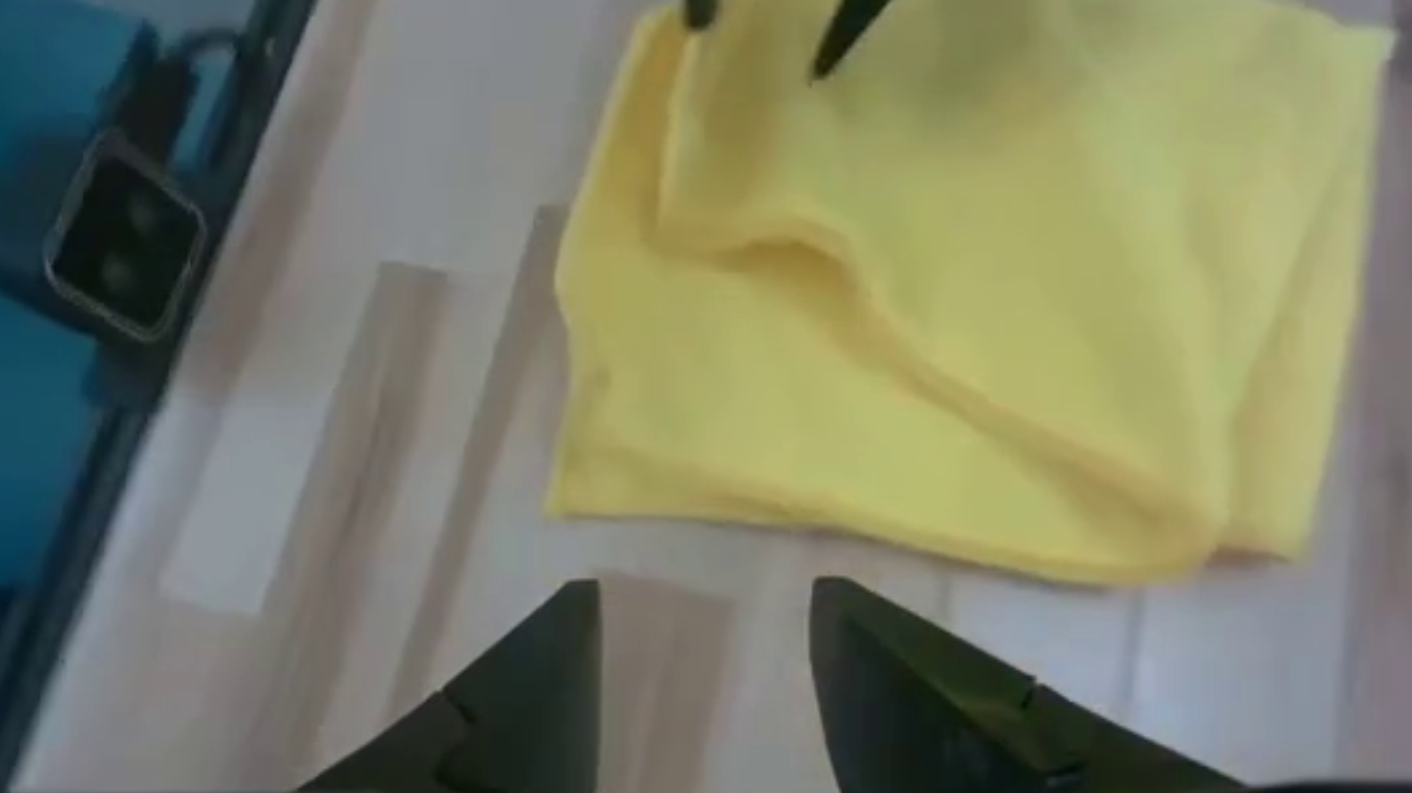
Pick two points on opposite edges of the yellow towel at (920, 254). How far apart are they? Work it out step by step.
Real size ≈ 20.4 cm
Edge pixels: (574, 209), (1355, 311)
Size in the image = √((1355 - 574)² + (311 - 209)²) = 788 px
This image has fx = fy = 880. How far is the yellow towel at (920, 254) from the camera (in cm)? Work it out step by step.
Distance from the camera = focal length × real size / size in the image = 880 × 20.4 / 788 = 22.8 cm
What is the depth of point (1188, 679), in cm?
20.6
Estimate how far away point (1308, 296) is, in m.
0.224
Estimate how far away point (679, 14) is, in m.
0.249
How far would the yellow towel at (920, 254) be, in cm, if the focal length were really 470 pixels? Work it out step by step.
Distance from the camera = focal length × real size / size in the image = 470 × 20.4 / 788 = 12.2 cm
